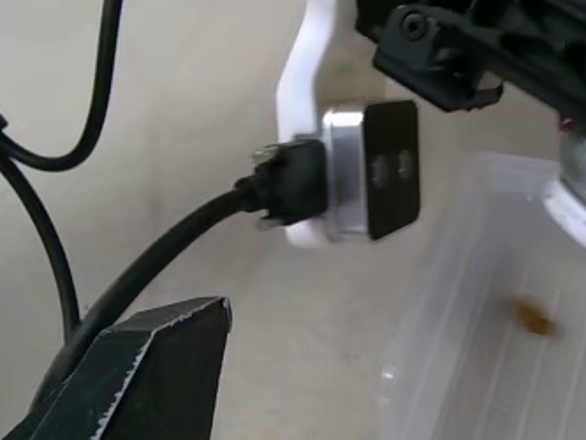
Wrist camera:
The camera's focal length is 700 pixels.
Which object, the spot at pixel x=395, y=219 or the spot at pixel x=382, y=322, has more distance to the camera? spot at pixel x=382, y=322
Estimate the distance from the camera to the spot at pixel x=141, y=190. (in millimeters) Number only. 331
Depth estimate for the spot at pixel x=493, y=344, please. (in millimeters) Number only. 241
